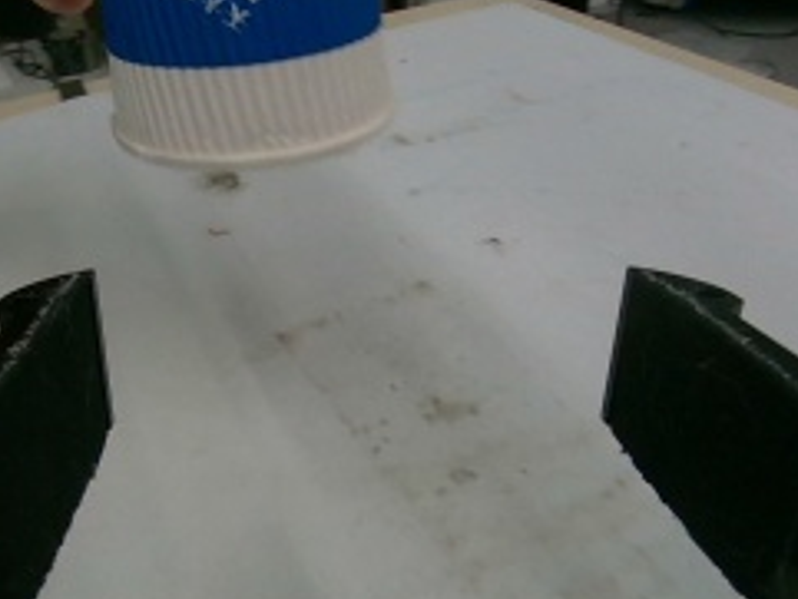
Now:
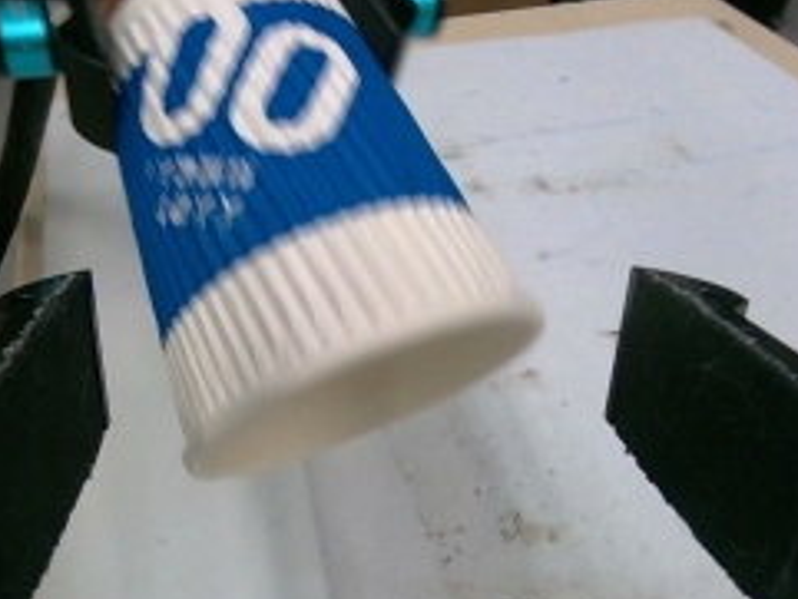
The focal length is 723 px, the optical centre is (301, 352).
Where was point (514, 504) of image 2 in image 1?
[431, 391]
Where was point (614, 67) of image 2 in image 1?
[445, 46]
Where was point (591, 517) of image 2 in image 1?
[505, 388]
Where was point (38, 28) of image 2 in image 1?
out of view
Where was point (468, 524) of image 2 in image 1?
[390, 416]
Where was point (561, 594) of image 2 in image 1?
[492, 455]
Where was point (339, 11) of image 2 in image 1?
out of view
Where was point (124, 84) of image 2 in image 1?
moved
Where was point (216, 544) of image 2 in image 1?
[139, 483]
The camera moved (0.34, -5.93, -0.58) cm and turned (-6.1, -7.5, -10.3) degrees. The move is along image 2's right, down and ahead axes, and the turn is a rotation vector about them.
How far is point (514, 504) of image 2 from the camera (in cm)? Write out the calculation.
In image 1: (431, 391)
Lens distortion: small
With the camera's turn undone = (431, 391) rotated by (6.1, 7.5, 10.3) degrees = (528, 346)
Disparity in y = 346 - 504 = -158 px
Pixels from centre = 346 - 352 = -6 px
Depth = (focal length · move down - pixels from centre · move ahead) / disparity = (723 · (-5.93) - (-6) · (-0.58)) / (-158) = (-4287.39 - 3.48) / (-158) = -4290.87 / (-158) = 27.2 cm
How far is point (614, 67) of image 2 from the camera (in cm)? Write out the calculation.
In image 1: (445, 46)
Lens distortion: small
With the camera's turn undone = (445, 46) rotated by (6.1, 7.5, 10.3) degrees = (623, -21)
Disparity in y = -21 - 67 = -88 px
Pixels from centre = -21 - 352 = -373 px
Depth = (focal length · move down - pixels from centre · move ahead) / disparity = (723 · (-5.93) - (-373) · (-0.58)) / (-88) = (-4287.39 - 216.34) / (-88) = -4503.73 / (-88) = 51.2 cm
